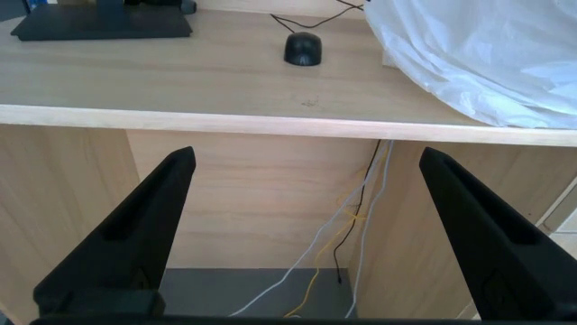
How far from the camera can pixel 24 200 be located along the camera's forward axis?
455 millimetres

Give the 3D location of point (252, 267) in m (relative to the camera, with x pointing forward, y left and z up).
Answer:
(1.110, 0.116, -0.372)

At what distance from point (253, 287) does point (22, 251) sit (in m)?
0.727

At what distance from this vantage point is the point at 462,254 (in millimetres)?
100

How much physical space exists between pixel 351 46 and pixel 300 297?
0.868 m

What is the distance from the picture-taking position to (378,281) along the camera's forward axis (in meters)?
0.855

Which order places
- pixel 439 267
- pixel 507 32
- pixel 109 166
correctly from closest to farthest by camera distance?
pixel 507 32, pixel 439 267, pixel 109 166

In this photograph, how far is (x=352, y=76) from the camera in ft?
1.170

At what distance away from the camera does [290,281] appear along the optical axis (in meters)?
1.062

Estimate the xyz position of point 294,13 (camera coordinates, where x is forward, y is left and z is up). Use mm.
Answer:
(592, -22, 317)

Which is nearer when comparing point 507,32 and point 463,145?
point 507,32

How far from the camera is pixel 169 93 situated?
29.6cm

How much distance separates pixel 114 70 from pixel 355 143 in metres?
0.596

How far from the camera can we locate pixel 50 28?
0.413m

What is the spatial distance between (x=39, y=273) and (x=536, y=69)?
71.7 centimetres

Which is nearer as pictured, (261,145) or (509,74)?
(509,74)

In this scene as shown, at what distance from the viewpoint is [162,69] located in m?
0.349

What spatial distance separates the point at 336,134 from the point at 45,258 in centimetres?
54.3

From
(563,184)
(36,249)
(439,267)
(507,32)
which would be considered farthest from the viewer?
(439,267)

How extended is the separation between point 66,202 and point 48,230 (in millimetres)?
60

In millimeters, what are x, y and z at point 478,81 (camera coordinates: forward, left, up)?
(259, -176, 79)

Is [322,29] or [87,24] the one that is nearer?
[87,24]

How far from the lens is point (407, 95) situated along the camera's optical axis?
317 mm
